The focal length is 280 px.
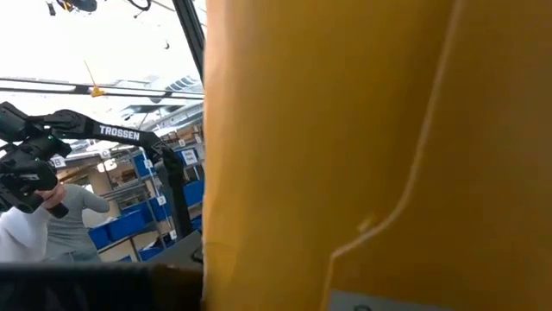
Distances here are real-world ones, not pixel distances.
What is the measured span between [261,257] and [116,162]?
10.387 feet

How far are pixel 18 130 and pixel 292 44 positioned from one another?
1.681ft

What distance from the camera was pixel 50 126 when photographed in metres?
0.397

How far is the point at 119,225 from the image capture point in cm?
224.2

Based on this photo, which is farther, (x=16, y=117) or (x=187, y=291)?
(x=16, y=117)

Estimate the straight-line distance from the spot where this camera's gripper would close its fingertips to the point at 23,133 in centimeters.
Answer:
48.0

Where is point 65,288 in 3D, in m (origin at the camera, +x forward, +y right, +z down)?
(0.035, -0.027, 0.017)

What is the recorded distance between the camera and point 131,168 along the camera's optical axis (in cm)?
281.0

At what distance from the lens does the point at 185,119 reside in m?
3.537

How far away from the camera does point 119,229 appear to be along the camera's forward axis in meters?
2.234

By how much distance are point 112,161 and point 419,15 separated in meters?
3.202

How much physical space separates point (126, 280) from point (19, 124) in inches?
20.10

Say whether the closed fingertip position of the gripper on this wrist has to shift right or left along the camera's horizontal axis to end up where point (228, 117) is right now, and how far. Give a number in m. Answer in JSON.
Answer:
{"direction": "left", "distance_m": 0.020}

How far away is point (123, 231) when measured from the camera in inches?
88.97

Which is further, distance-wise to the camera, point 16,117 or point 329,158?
point 16,117

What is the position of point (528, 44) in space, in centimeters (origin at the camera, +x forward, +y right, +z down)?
(4.0, 3.6, -1.6)

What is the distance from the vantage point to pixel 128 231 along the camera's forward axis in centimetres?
228.9

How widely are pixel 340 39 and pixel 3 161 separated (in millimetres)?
530

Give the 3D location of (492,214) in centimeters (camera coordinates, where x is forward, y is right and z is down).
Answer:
(4.4, 3.4, 0.9)

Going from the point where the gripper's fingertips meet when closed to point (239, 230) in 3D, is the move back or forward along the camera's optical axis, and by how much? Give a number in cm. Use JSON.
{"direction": "back", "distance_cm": 5.2}

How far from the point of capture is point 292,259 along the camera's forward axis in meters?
0.053

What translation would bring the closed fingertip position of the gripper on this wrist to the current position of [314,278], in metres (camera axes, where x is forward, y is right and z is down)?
(-0.057, -0.004, 0.004)

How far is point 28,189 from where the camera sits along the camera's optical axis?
41.7 cm

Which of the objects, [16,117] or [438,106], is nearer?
[438,106]

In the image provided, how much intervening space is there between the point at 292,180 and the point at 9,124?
51.8 centimetres
